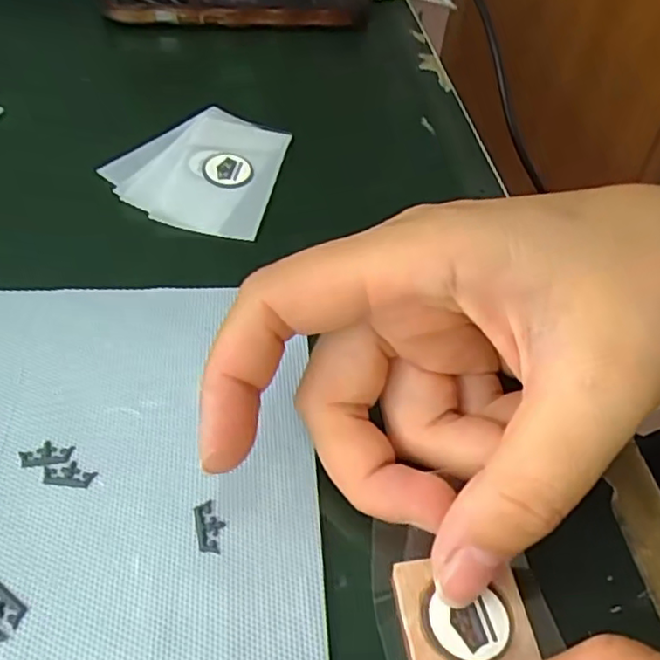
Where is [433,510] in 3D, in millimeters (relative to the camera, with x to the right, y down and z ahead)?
(25, 44, 156)

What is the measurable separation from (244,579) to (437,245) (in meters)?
0.09

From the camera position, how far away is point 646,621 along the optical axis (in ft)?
0.52

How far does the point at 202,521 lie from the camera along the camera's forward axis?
0.17m

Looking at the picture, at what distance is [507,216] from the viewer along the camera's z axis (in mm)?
148

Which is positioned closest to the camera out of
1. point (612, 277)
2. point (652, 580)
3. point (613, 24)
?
point (612, 277)

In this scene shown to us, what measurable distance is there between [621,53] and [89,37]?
1.01 meters

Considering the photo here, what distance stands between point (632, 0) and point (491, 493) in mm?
1151

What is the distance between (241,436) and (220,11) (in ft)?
0.94

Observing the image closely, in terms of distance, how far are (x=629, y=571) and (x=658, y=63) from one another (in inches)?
46.44

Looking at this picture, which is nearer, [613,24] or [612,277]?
[612,277]

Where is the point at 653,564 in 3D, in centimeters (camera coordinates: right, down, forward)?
(8.5, 6.1, 16.8)

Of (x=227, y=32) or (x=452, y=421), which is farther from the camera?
(x=227, y=32)

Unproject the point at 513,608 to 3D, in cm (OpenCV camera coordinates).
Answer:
(4.4, 6.6, 15.3)

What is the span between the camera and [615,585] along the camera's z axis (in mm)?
163

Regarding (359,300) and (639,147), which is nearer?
(359,300)

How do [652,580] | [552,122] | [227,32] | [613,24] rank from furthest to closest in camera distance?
[552,122]
[613,24]
[227,32]
[652,580]

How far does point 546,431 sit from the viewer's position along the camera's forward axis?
0.14m

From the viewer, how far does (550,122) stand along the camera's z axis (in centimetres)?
118.1

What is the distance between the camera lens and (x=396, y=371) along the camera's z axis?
0.579 ft

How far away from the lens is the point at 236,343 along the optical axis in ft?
0.50

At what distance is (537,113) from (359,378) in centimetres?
113.1

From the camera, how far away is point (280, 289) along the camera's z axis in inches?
6.01
